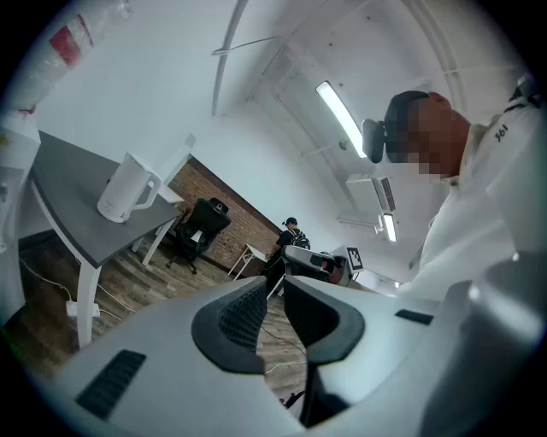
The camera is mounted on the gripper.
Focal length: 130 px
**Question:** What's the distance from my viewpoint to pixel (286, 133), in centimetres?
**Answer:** Maybe 255.3 cm.

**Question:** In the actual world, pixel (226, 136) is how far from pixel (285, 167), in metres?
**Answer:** It comes to 1.343 m.

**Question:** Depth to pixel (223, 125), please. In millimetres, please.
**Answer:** Around 1992 mm.

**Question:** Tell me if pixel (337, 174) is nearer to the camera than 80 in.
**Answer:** No.

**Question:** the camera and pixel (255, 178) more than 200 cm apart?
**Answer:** Yes.

